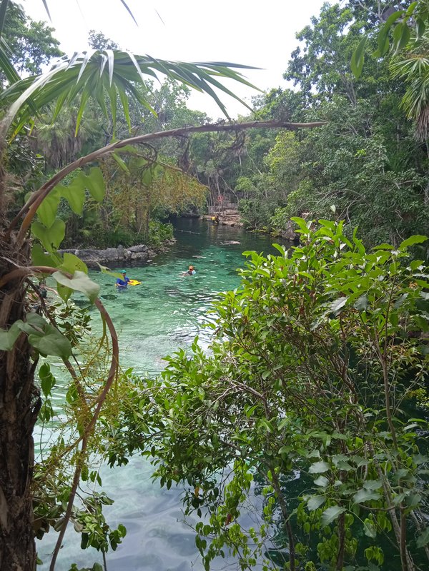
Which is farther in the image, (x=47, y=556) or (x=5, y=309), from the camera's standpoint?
(x=47, y=556)

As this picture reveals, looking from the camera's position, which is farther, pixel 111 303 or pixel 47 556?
pixel 111 303

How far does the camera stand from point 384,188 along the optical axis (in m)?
8.45

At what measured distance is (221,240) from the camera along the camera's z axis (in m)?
22.0

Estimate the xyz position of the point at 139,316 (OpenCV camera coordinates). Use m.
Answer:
(-1.61, 0.67, 9.22)

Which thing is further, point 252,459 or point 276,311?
point 252,459

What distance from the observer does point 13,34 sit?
18.4 m

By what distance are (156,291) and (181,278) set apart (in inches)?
73.1

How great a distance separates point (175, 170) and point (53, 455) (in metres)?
1.02

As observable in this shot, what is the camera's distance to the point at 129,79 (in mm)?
1280

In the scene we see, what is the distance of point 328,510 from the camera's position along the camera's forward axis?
1.11 meters

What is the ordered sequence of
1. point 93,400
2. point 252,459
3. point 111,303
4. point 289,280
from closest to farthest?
1. point 93,400
2. point 289,280
3. point 252,459
4. point 111,303

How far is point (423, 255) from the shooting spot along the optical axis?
308 inches

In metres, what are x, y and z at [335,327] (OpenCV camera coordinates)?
(0.56, 0.20, 1.97)

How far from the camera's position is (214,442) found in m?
1.87

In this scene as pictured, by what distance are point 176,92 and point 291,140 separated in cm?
1101

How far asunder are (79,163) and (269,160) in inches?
758

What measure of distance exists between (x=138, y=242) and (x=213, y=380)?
15.4 m

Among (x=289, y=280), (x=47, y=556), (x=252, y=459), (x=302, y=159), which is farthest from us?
(x=302, y=159)

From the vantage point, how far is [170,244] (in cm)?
1978

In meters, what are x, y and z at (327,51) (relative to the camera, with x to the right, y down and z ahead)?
(3.74, -7.79, 14.20)

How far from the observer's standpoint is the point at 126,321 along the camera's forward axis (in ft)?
28.8

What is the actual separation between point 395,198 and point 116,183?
7915mm
